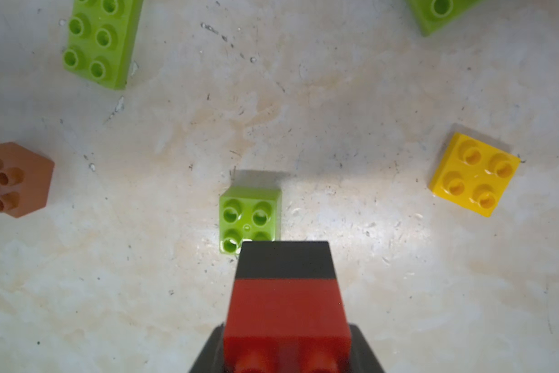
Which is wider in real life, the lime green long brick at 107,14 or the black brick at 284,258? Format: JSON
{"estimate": "lime green long brick"}
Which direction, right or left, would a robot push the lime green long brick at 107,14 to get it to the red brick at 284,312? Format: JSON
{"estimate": "right"}
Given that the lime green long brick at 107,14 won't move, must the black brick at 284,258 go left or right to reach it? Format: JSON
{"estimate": "left"}
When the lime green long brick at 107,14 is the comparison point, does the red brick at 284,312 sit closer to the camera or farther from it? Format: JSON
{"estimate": "closer"}
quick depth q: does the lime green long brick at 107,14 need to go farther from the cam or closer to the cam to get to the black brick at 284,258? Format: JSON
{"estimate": "closer"}
